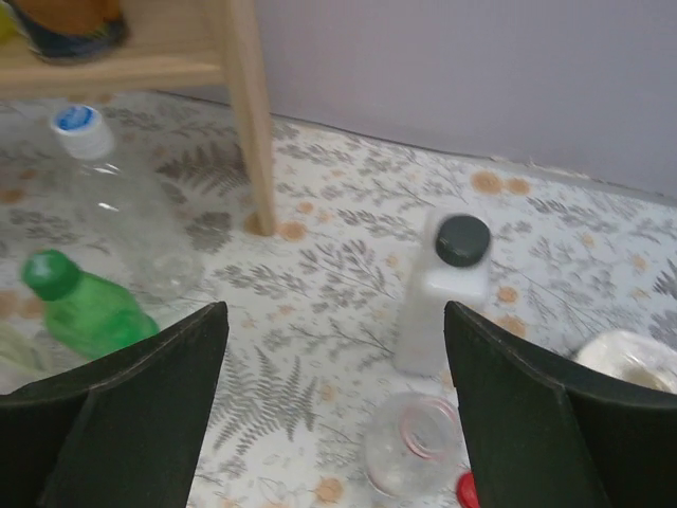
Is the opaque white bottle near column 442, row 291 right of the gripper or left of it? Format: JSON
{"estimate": "right"}

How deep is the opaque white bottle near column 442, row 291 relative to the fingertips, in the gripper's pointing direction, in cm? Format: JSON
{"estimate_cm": 7.4}

